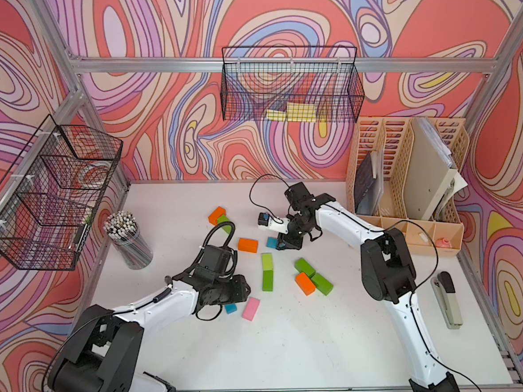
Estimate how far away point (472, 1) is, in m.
0.82
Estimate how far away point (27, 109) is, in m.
0.77
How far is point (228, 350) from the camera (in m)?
0.85
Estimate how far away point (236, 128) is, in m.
1.10
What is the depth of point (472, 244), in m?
1.06
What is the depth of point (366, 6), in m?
0.84
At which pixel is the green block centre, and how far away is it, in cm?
(267, 277), 97.4 cm
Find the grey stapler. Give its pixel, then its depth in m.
(443, 285), 0.913 m
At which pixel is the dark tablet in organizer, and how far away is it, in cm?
(368, 190), 106.0 cm
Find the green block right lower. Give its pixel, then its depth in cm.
(324, 286), 93.9 cm
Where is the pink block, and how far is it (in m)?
(251, 305), 0.920 m
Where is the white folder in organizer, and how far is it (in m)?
(432, 178), 0.883 m
